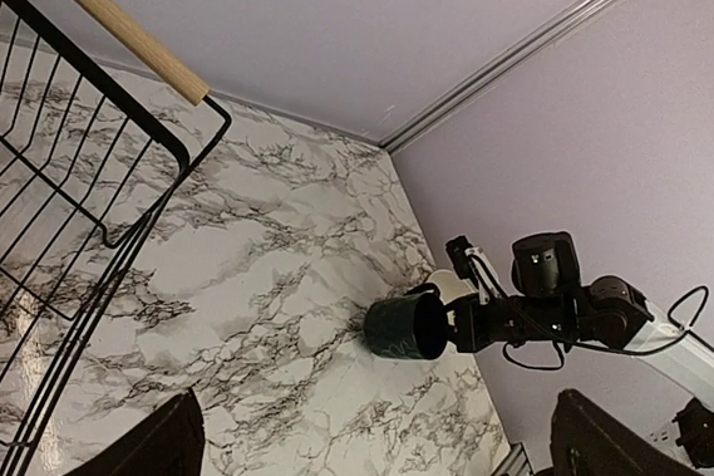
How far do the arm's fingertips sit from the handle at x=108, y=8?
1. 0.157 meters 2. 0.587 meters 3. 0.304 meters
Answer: 3
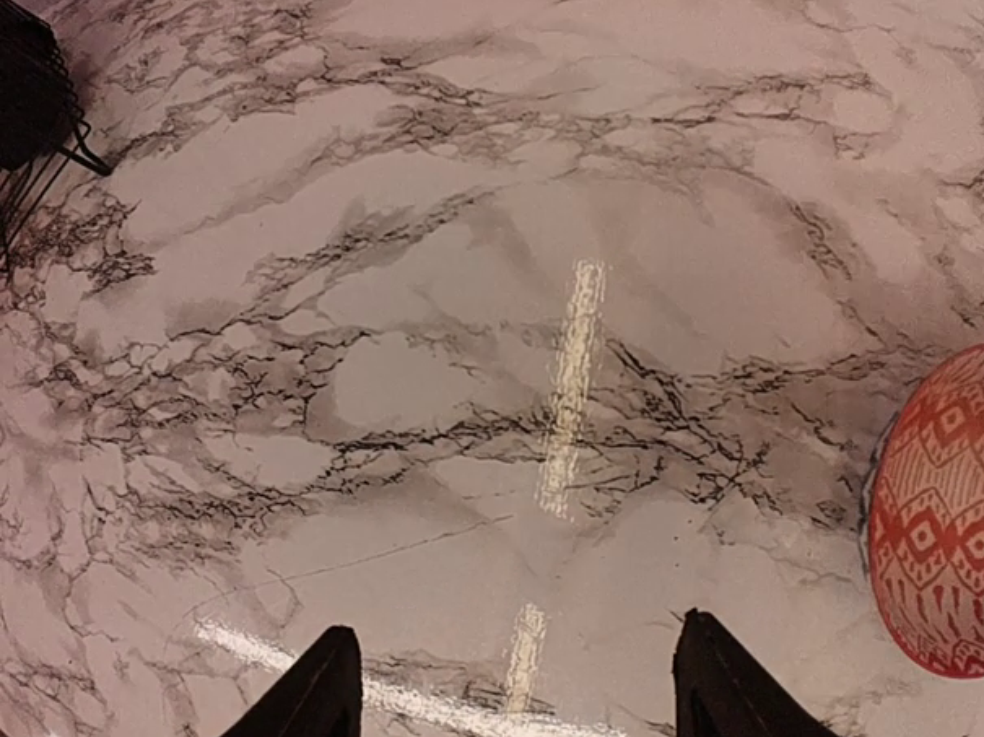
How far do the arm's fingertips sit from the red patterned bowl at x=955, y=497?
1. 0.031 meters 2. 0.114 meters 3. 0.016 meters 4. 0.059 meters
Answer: 2
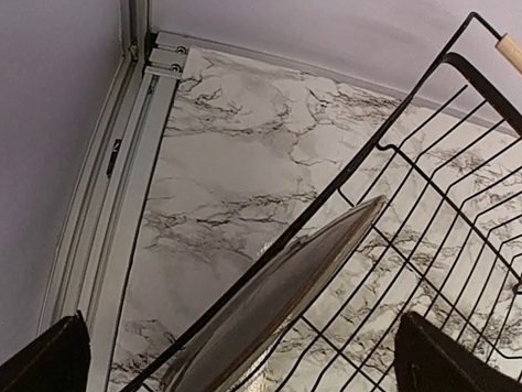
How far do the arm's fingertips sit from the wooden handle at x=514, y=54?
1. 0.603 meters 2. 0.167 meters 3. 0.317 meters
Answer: 3
